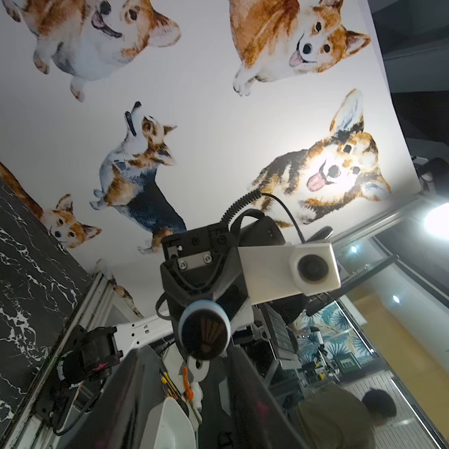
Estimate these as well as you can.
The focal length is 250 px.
How about the blue stamp at [204, 330], does it exceed 60 mm across? True or false?
=> false
